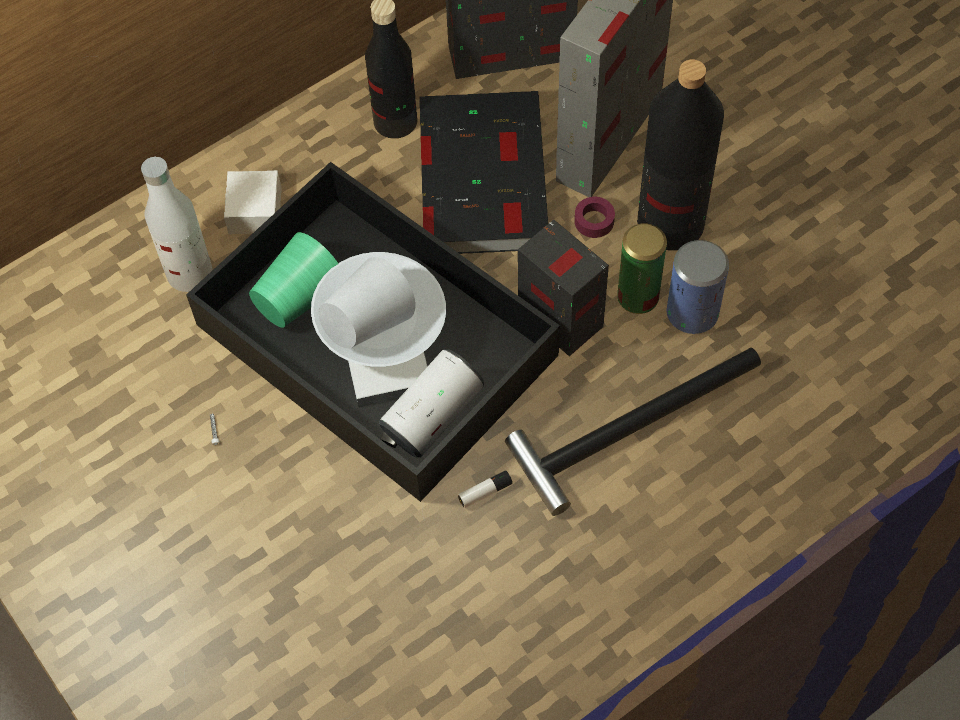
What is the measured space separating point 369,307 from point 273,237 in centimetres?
22.9

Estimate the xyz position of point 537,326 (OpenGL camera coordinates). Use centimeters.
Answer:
(7.0, 4.1, -199.4)

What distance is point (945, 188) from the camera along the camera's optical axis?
2139mm

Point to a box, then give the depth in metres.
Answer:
(607, 84), 1.969 metres

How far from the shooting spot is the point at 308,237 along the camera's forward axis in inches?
79.46

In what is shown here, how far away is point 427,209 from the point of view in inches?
82.87

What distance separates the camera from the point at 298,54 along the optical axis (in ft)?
8.154

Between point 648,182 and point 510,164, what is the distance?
0.215m

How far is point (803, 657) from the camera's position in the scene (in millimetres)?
1794

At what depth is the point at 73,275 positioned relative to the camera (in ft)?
6.904

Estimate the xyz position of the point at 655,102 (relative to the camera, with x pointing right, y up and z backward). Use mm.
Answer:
(206, 303, -1913)

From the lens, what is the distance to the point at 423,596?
1.881m

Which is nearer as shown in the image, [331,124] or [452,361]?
[452,361]

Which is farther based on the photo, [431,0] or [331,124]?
[431,0]

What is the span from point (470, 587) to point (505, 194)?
53.2 cm

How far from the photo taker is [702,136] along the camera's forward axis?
6.224 ft

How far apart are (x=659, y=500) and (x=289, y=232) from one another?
0.590 metres

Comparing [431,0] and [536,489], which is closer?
[536,489]
